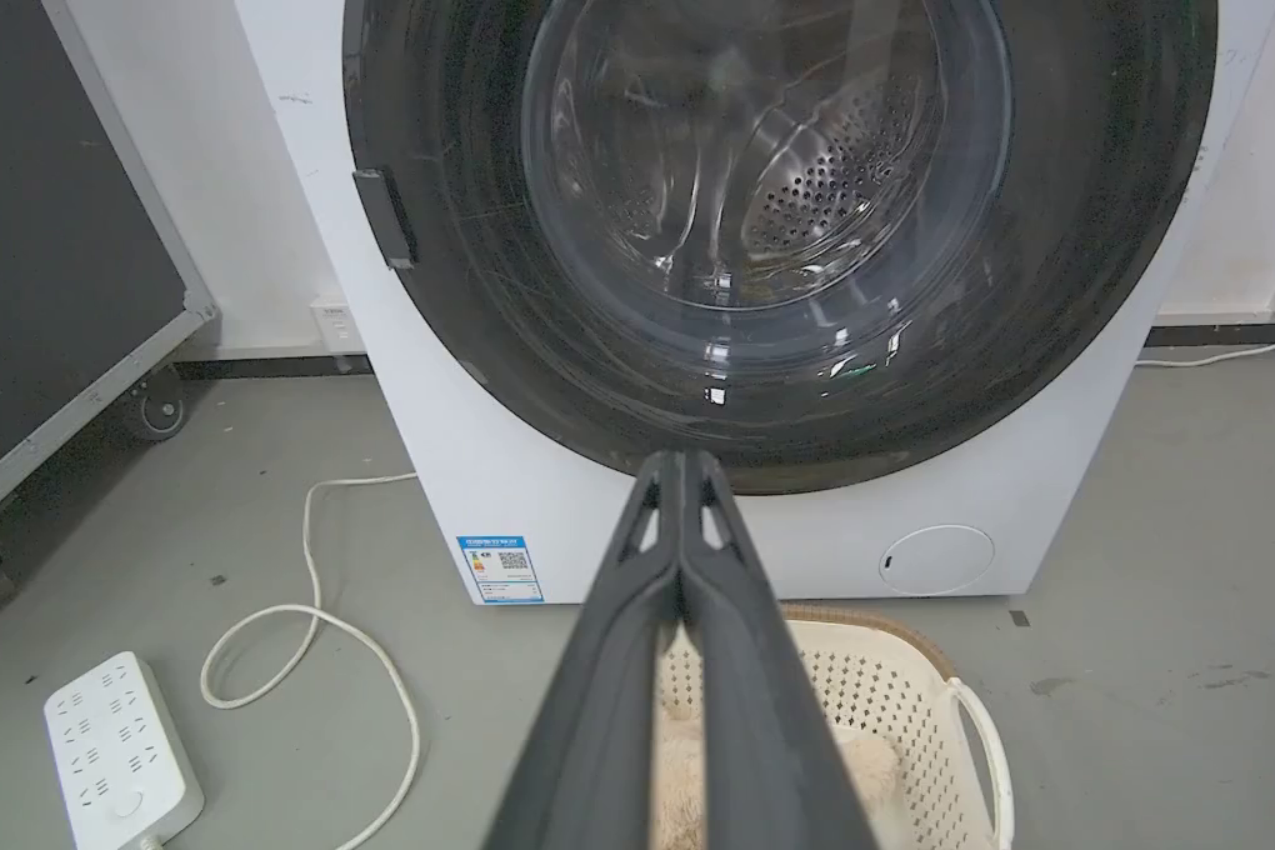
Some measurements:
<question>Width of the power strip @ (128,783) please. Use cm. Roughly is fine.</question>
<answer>approx. 11 centimeters</answer>
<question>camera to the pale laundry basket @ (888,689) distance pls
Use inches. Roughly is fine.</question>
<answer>approx. 20 inches</answer>
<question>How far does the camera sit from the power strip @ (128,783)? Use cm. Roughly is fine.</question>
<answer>approx. 54 centimeters</answer>
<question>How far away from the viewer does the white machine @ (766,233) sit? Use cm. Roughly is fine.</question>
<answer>approx. 45 centimeters</answer>
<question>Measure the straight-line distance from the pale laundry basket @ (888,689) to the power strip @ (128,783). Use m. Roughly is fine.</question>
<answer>approx. 0.70 meters</answer>
